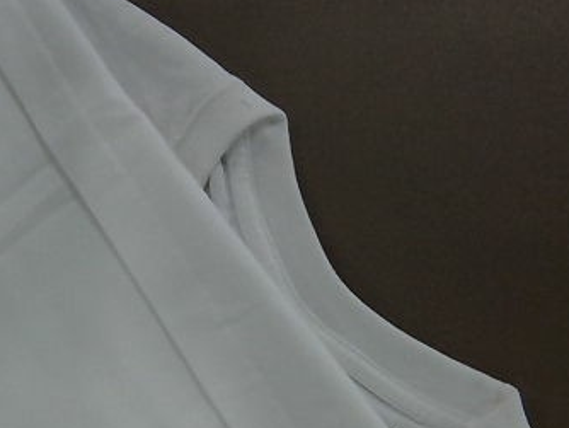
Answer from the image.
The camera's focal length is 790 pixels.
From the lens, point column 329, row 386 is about 12 in away.
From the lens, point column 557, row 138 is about 13 in away.
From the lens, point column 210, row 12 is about 14 in away.
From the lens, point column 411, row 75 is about 13 in away.
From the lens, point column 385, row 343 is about 12 in away.
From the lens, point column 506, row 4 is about 13 in away.
